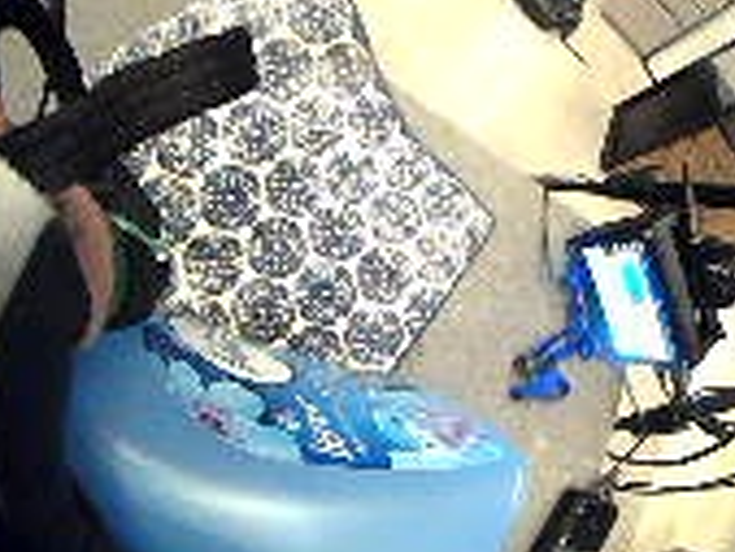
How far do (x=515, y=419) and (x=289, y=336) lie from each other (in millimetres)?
188

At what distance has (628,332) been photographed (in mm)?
231

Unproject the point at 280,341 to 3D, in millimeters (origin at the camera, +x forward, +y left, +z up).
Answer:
(216, 55, -41)

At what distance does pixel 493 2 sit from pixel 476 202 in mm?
1118

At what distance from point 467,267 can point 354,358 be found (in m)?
0.107

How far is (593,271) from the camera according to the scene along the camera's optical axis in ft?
0.816

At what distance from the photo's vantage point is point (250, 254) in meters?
0.211

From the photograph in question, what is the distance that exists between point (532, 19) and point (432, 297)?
125.7cm

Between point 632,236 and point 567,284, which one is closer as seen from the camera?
point 632,236

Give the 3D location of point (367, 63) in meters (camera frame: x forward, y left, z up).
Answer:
(0.203, 0.010, 0.144)

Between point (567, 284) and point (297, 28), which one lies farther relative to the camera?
point (567, 284)

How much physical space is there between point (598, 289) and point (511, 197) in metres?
0.120

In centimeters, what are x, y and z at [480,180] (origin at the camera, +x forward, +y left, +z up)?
(26.0, -9.3, 8.1)

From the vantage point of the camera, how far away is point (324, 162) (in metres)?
0.222

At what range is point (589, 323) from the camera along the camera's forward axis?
0.879ft

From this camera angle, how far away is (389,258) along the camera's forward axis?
236mm

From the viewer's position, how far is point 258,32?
6.70 inches

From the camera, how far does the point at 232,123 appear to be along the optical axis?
0.619ft

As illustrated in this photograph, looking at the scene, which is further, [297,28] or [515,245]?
[515,245]

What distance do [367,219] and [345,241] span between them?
0.022 m

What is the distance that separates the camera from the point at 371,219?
234 millimetres
